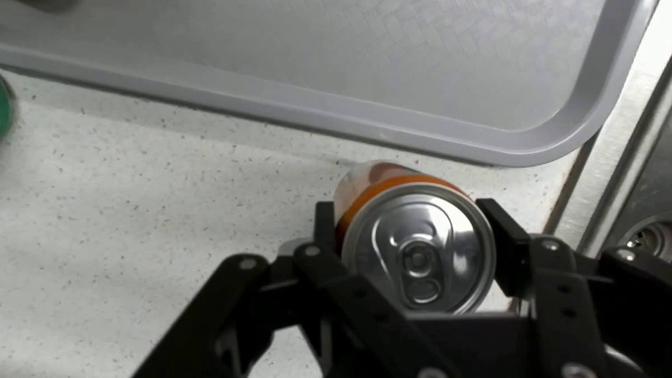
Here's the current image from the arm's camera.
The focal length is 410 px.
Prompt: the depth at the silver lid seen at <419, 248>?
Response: 0.150 m.

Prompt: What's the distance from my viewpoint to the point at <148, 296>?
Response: 0.296 m.

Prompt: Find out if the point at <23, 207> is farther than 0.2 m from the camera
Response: Yes.

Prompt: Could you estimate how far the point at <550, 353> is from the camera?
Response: 0.075 m.

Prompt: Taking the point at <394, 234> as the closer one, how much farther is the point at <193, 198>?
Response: 0.125 m.

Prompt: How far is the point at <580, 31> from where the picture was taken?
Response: 0.247 m.

